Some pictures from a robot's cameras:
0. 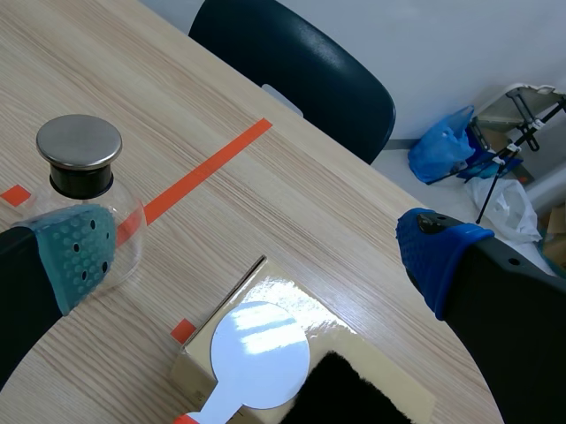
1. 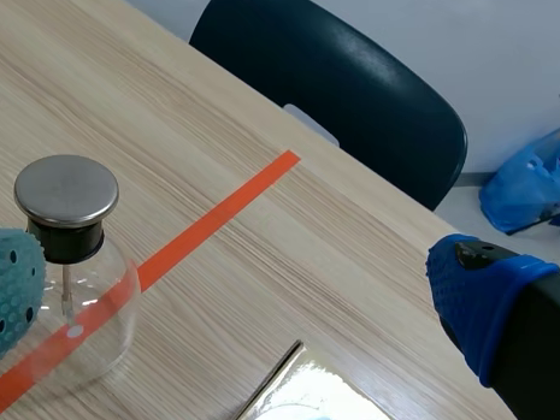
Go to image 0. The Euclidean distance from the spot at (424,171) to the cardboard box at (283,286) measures 66.7 in.
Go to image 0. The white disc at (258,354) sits 9.2 in from the camera.
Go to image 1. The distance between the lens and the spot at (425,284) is 19.1 in.
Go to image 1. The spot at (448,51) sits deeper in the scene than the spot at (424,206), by 26.9 in.
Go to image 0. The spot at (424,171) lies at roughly 70.4 in from the camera.
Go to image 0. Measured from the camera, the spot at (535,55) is 63.0 in away.
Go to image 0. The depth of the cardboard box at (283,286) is 10.6 in.
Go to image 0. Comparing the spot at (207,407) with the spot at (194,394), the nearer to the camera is the spot at (207,407).
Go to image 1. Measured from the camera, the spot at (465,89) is 55.4 in away.
